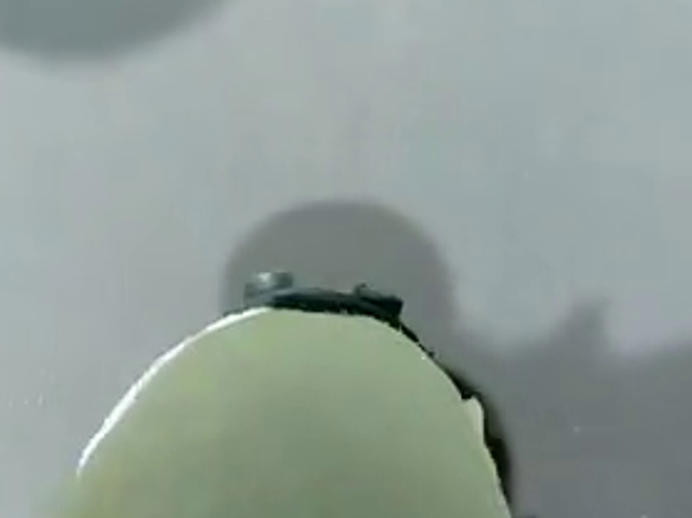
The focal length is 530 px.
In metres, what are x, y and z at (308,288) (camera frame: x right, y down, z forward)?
(-0.011, 0.009, 0.155)

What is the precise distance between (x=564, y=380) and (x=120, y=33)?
210mm

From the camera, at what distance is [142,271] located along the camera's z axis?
6.42 inches

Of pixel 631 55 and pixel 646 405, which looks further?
pixel 631 55

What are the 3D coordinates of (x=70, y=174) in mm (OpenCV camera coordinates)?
(-100, -33, 172)

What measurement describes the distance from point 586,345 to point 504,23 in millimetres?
124

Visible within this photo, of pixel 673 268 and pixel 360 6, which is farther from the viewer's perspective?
pixel 360 6

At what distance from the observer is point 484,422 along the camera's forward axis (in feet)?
0.495

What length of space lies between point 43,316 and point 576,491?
0.619ft

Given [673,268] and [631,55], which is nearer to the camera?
[673,268]

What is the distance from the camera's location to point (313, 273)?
16.2 centimetres

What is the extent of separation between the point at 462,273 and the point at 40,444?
0.152 metres

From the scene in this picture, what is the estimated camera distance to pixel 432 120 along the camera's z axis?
17.4cm

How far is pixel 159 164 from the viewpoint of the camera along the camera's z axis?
0.172 meters

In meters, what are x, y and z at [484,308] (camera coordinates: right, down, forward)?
(0.043, 0.015, 0.159)

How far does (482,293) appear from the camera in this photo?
0.525 feet

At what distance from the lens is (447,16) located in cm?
18.5

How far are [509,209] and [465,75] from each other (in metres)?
0.052

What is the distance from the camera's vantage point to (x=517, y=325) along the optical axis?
158 millimetres

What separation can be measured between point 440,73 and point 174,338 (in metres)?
0.129

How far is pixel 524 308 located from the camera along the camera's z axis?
0.159 m
